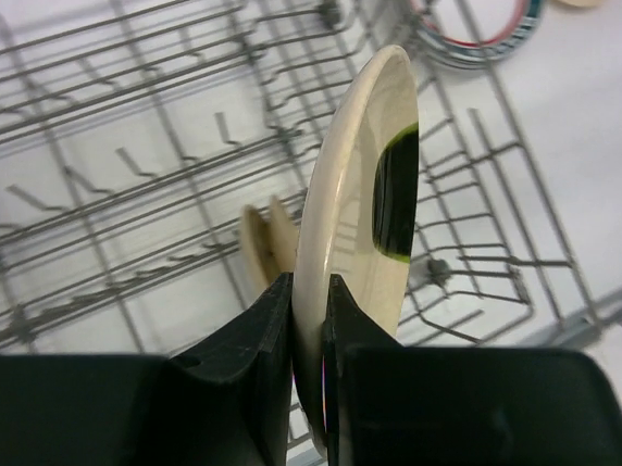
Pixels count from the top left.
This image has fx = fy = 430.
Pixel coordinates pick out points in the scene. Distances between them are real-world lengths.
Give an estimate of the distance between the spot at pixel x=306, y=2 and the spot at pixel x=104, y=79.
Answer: approx. 24.1 cm
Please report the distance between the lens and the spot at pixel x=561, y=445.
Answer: approx. 2.9 cm
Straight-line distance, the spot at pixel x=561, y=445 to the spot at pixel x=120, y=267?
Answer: approx. 47.8 cm
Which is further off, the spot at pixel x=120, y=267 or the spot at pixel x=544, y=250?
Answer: the spot at pixel x=544, y=250
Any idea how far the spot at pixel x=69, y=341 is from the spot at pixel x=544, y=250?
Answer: approx. 56.9 cm
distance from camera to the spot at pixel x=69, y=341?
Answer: approx. 44.4 cm
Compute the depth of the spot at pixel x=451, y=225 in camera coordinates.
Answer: approx. 51.8 cm
